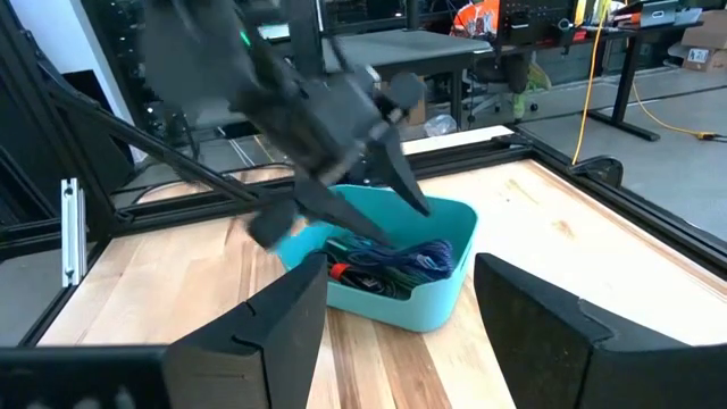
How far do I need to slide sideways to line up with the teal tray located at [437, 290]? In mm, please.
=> 47 mm to the right
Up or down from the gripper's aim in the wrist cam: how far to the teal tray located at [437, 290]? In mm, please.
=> 126 mm down
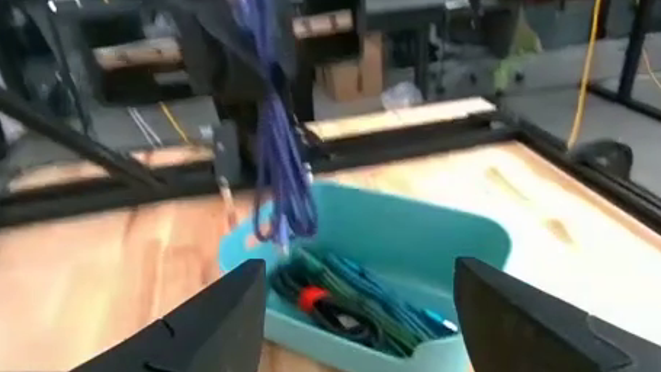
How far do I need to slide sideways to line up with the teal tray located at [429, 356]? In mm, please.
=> 53 mm to the right
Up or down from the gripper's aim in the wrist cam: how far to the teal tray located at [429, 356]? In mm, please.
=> 134 mm down
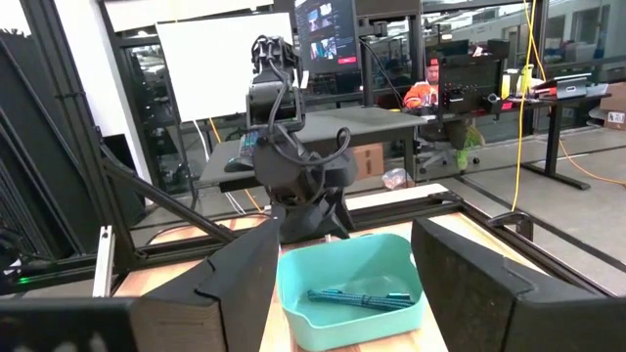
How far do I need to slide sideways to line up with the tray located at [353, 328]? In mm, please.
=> 30 mm to the right
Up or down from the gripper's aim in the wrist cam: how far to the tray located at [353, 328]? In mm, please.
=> 251 mm down
